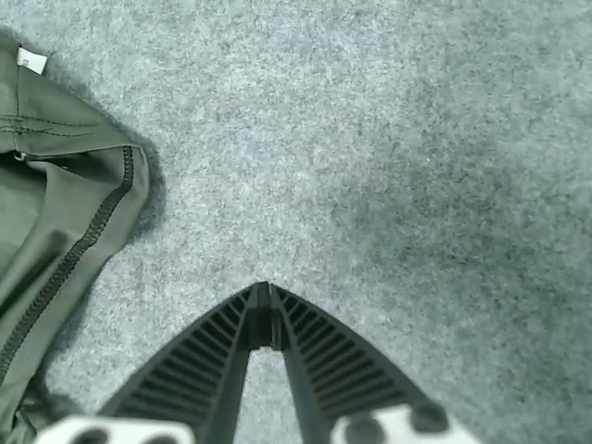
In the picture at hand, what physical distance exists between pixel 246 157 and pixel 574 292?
165mm

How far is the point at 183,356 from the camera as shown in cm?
9.7

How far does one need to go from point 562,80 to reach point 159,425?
0.710ft

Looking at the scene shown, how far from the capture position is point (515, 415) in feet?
0.606

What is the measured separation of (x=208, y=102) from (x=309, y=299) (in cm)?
11.5

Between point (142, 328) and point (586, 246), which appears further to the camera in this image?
point (142, 328)

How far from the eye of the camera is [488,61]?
0.201 metres

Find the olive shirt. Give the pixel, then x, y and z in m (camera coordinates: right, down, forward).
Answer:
[47,212], at (-0.110, -0.005, 0.187)

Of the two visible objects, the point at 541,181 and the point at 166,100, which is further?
the point at 166,100

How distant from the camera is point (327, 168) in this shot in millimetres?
207

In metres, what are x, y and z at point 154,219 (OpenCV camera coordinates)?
(-0.073, -0.002, 0.219)

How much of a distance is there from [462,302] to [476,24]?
0.134m

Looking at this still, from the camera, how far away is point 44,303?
0.203 metres

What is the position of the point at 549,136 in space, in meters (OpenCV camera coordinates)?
(0.117, -0.040, 0.193)

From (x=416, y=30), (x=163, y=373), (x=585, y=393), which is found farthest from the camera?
(x=416, y=30)

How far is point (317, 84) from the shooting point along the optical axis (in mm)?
213

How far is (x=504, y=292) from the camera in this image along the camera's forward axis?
0.626 ft

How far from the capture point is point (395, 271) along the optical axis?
0.651ft
